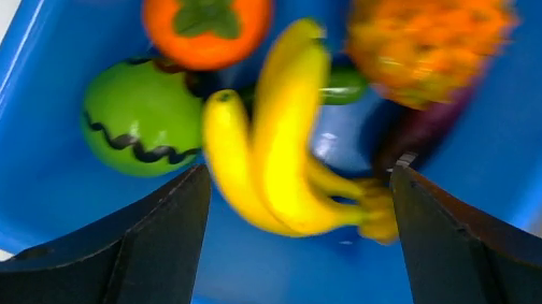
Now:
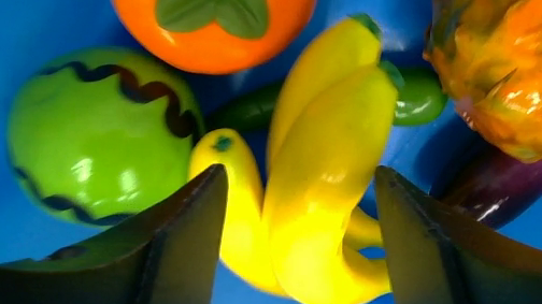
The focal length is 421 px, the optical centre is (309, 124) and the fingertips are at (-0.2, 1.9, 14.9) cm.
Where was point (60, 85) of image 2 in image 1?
[118, 69]
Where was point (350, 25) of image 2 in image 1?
[296, 23]
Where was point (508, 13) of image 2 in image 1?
[377, 10]
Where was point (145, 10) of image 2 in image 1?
[167, 27]
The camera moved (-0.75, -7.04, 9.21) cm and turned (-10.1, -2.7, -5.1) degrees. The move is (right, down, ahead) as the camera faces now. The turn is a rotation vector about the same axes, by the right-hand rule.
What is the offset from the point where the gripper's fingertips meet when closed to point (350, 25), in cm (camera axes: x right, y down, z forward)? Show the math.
Match in image 1: (296, 23)
Lens distortion: small
With the camera's turn undone = (296, 23) rotated by (10.1, 2.7, 5.1) degrees = (329, -60)
Parallax in y = -60 - 25 = -85 px
Pixels from centre = -60 - 124 = -184 px
Depth = (focal length · move down - pixels from centre · move ahead) / parallax = (421 · (-7.04) - (-184) · 9.21) / (-85) = (-2963.84 - (-1694.64)) / (-85) = -1269.2 / (-85) = 14.9 cm
Right of the camera = (x - centre x) · depth / focal length = (350 - 309) · 14.9 / 421 = 1.5 cm
Down from the camera = (y - centre y) · depth / focal length = (25 - 124) · 14.9 / 421 = -3.5 cm
Offset = (right, down, depth) - fingertips = (1.5, -3.5, 14.9) - (-0.2, 1.9, 14.9) = (1.7, -5.4, 0.0) cm
Between the fingers? no
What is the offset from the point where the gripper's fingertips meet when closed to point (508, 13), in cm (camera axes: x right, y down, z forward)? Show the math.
Match in image 1: (377, 10)
Lens distortion: small
With the camera's turn undone = (377, 10) rotated by (10.1, 2.7, 5.1) degrees = (417, -68)
Parallax in x = 417 - 508 = -91 px
Pixels from centre = 417 - 309 = 108 px
Depth = (focal length · move right - pixels from centre · move ahead) / parallax = (421 · (-0.75) - 108 · 9.21) / (-91) = (-315.75 - 994.68) / (-91) = -1310.43 / (-91) = 14.4 cm
Right of the camera = (x - centre x) · depth / focal length = (508 - 309) · 14.4 / 421 = 6.8 cm
Down from the camera = (y - centre y) · depth / focal length = (13 - 124) · 14.4 / 421 = -3.8 cm
Offset = (right, down, depth) - fingertips = (6.8, -3.8, 14.4) - (-0.2, 1.9, 14.9) = (7.0, -5.7, -0.5) cm
Between the fingers? no
